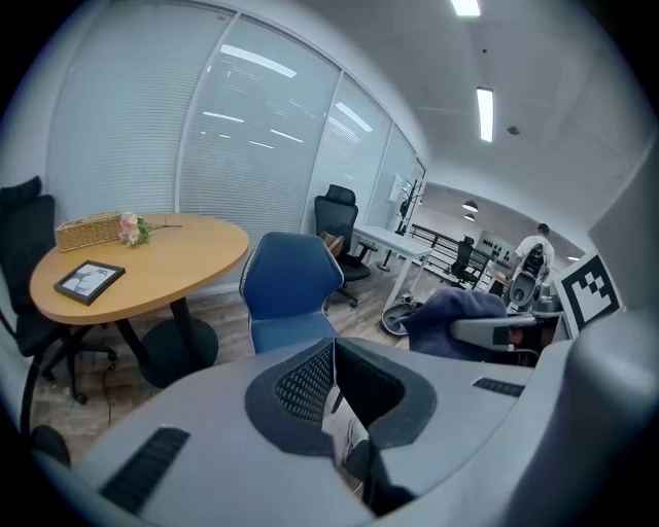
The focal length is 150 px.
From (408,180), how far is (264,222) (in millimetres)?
2689

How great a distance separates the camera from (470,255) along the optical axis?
8.407ft

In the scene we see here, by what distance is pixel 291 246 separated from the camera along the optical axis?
625 millimetres

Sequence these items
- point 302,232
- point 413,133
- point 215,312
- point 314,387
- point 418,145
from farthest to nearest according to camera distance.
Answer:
point 418,145 > point 413,133 > point 302,232 > point 215,312 > point 314,387

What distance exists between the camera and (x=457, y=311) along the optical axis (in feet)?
0.490

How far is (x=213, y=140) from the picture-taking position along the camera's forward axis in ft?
2.335

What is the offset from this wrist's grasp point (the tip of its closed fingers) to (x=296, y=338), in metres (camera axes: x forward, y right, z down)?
(0.505, -0.157, 0.269)

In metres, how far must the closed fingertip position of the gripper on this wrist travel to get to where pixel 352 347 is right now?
0.022

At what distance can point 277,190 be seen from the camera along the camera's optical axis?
119.4 centimetres

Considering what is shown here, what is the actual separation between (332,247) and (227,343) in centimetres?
111.7

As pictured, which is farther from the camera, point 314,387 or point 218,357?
point 218,357

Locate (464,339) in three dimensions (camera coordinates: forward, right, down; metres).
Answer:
(0.128, 0.146, 0.083)

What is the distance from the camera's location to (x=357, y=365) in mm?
80

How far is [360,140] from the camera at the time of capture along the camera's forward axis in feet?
4.900

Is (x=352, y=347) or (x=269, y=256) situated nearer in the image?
(x=352, y=347)

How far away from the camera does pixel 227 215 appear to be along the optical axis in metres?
1.011

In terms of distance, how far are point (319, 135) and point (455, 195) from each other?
12.057 feet

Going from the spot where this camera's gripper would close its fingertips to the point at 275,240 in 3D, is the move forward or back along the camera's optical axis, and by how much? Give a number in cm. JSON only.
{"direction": "forward", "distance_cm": 47.8}

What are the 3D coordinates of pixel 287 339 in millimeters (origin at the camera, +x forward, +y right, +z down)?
(600, -181, 321)

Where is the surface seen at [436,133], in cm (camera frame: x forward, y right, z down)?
(262.7, 249.6, -308.4)

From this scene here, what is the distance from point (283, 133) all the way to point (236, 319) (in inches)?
59.14

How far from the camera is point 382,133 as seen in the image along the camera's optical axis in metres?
1.644

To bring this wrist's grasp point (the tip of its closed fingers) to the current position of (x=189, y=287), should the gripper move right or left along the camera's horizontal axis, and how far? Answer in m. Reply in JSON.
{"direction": "left", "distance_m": 0.344}

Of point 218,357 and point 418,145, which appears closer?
point 218,357

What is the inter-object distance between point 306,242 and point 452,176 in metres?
4.012

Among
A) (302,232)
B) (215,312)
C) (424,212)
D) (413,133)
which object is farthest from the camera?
(424,212)

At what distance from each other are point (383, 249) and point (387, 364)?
3.037m
